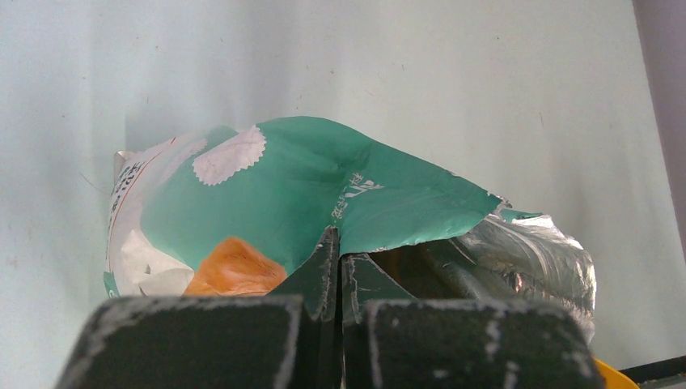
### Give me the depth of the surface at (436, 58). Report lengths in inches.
20.1 inches

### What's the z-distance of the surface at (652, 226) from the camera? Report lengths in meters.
0.570 meters

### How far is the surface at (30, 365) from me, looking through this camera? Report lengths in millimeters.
342 millimeters

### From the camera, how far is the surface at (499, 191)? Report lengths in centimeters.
50.4 centimeters

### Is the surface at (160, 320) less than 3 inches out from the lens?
Yes

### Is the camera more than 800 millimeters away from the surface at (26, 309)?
No

